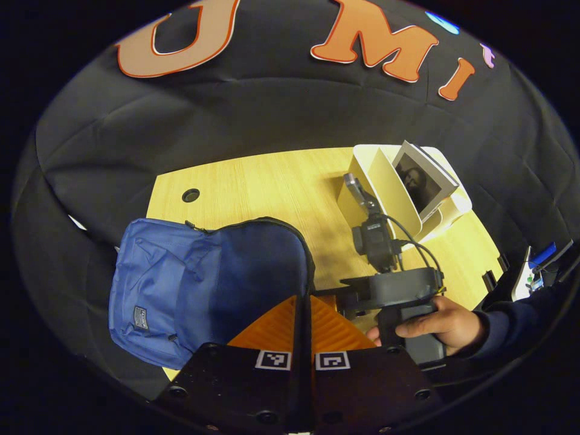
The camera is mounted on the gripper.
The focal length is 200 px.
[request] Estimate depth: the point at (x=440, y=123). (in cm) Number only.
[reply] 54.9
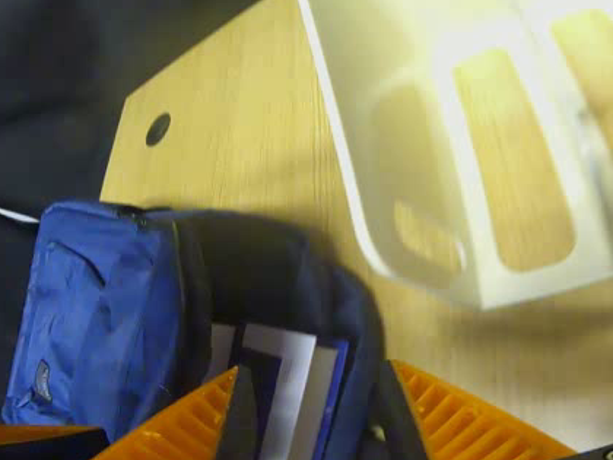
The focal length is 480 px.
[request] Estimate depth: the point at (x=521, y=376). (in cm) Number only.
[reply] 24.6
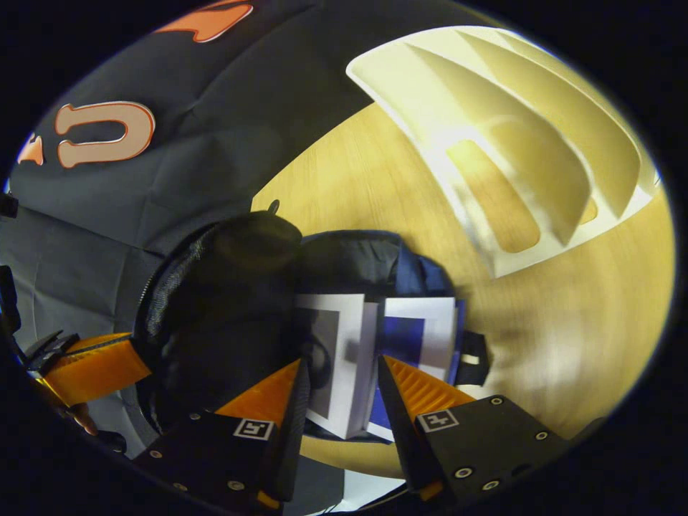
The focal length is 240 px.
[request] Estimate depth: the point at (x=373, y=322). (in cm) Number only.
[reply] 19.0
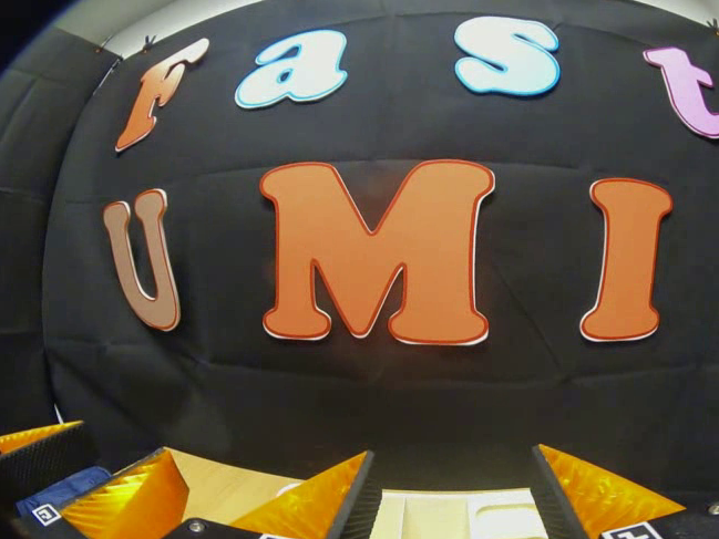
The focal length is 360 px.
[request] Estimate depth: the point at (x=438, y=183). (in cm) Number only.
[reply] 50.3
